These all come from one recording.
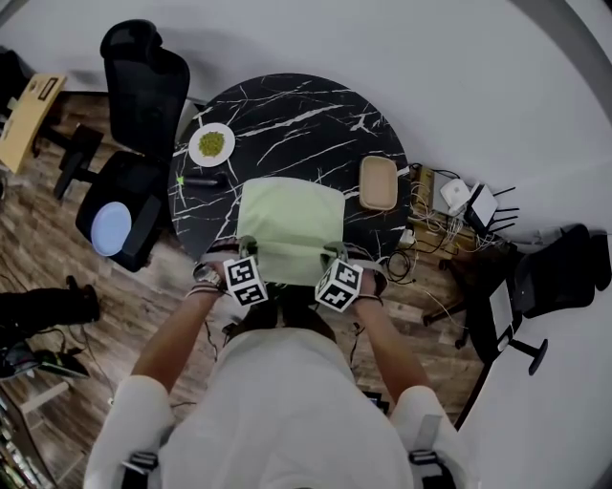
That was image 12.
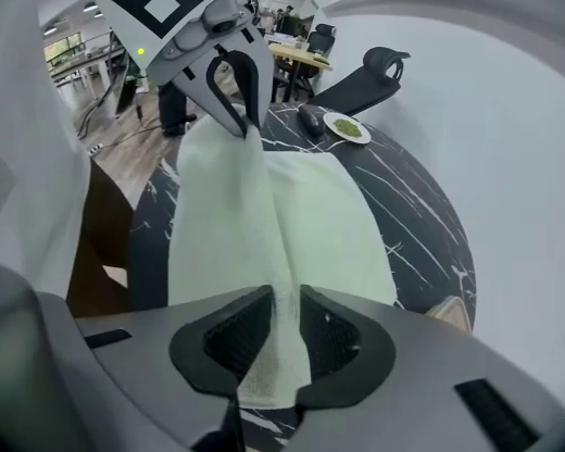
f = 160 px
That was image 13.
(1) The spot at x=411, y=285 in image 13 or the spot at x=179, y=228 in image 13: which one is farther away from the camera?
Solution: The spot at x=411, y=285 in image 13, it's more distant.
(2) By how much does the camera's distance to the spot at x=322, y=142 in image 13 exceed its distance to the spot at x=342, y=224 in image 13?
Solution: 4.0 inches farther.
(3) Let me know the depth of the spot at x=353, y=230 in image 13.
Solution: Roughly 10.0 inches.
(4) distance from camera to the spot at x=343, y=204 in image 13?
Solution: Close to 10.8 inches.
